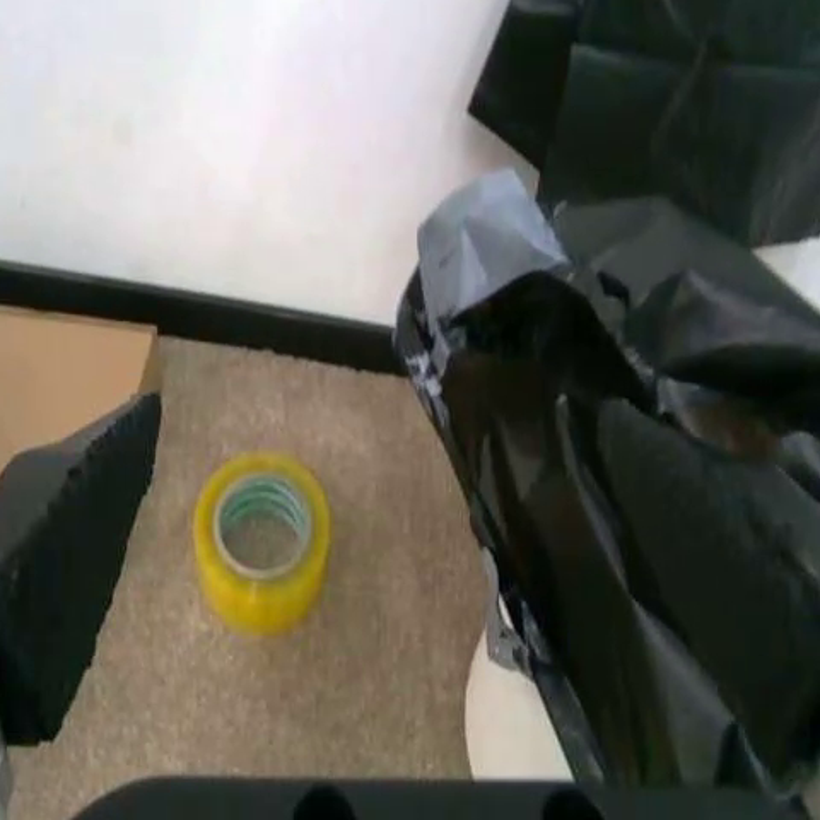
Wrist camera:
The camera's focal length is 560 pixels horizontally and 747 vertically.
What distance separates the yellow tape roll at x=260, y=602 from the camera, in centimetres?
That's 46.6 cm.
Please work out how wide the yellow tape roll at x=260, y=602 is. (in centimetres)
11.7 cm
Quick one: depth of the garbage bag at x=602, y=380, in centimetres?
Maybe 24.7 cm.
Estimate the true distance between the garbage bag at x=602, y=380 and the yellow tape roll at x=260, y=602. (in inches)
Looks like 12.3 in.
